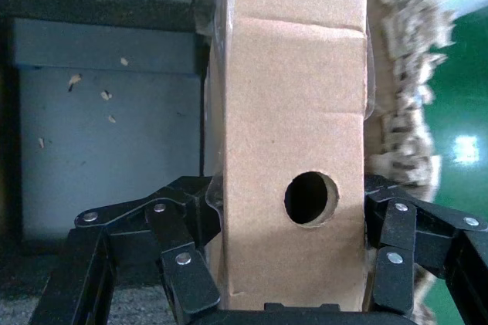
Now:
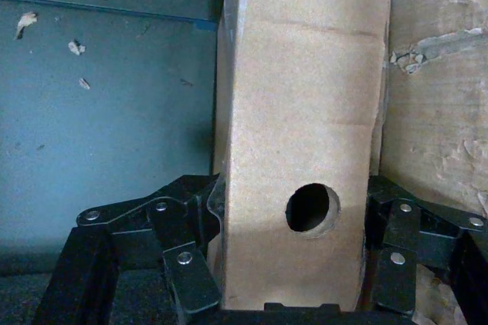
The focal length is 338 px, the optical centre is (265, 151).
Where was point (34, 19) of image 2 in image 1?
[79, 78]
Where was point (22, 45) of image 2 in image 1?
[71, 96]
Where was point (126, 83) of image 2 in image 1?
[139, 117]
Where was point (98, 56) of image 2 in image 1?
[120, 100]
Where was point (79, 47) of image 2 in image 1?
[108, 95]
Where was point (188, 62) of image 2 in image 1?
[181, 101]
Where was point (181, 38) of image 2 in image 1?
[176, 85]
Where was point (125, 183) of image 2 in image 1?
[140, 186]
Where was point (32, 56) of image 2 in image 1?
[77, 103]
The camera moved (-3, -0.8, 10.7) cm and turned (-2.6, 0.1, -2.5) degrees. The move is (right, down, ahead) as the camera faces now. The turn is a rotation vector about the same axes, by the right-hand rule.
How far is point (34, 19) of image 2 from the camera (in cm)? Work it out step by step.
Same point in image 1: (79, 78)
Lens distortion: small
With the camera's turn undone = (79, 78) rotated by (2.6, -0.1, 2.5) degrees = (80, 53)
Shift in x = 80 - 34 = 46 px
Pixels from centre = 80 - 265 = -185 px
Depth = (focal length * move right - pixels from centre * move ahead) / shift = (338 * (-3) - (-185) * 10.7) / 46 = (-1014 - (-1979.5)) / 46 = 965.5 / 46 = 21.0 cm
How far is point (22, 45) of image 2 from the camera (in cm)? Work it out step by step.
Same point in image 1: (71, 96)
Lens distortion: small
With the camera's turn undone = (71, 96) rotated by (2.6, -0.1, 2.5) degrees = (71, 72)
Shift in x = 71 - 22 = 49 px
Pixels from centre = 71 - 265 = -194 px
Depth = (focal length * move right - pixels from centre * move ahead) / shift = (338 * (-3) - (-194) * 10.7) / 49 = (-1014 - (-2075.8)) / 49 = 1061.8 / 49 = 21.7 cm
